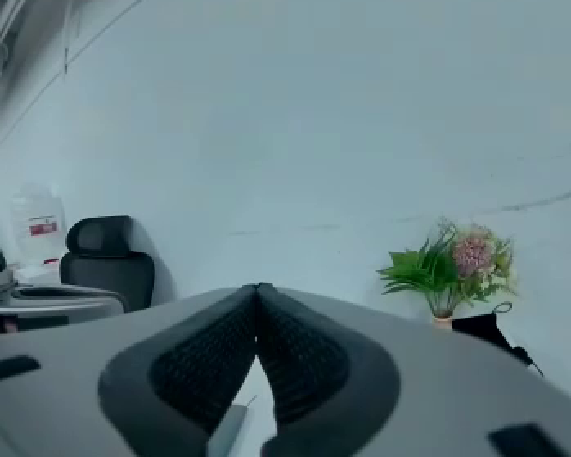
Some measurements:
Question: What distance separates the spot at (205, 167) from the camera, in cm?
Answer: roughly 73 centimetres

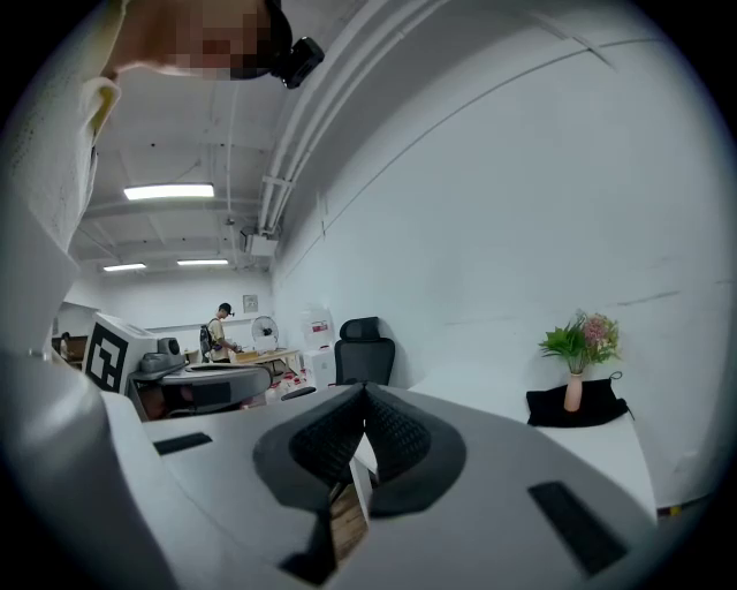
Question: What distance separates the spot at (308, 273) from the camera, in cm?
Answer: roughly 227 centimetres

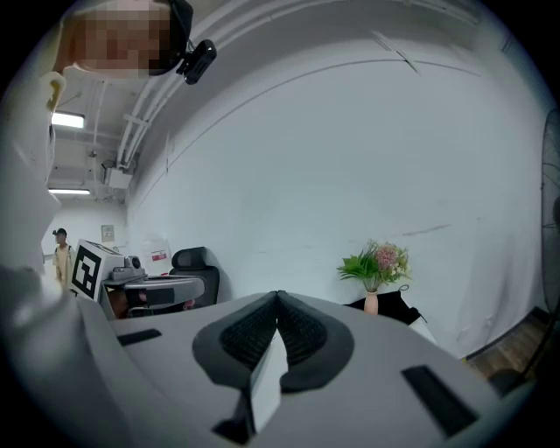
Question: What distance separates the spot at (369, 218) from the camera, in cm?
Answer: roughly 51 centimetres

